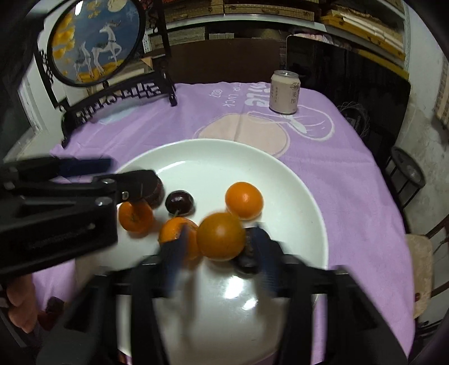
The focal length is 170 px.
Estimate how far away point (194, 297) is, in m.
0.127
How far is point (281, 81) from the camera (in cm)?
28.6
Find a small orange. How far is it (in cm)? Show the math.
Location: (244, 199)
Endpoints: (228, 189), (261, 211)
Span in pixels = √((261 - 228)² + (211 - 189)²) = 40 px
Real span ≈ 3.8 cm
Distance from the camera = focal length × real span / span in pixels = 170 × 3.8 / 40 = 16.1 cm
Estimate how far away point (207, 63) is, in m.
0.877
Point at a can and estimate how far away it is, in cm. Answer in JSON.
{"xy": [286, 84], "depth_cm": 28.5}
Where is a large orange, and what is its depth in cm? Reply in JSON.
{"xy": [170, 231], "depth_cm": 13.7}
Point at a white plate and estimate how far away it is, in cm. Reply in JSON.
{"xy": [219, 318], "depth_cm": 11.3}
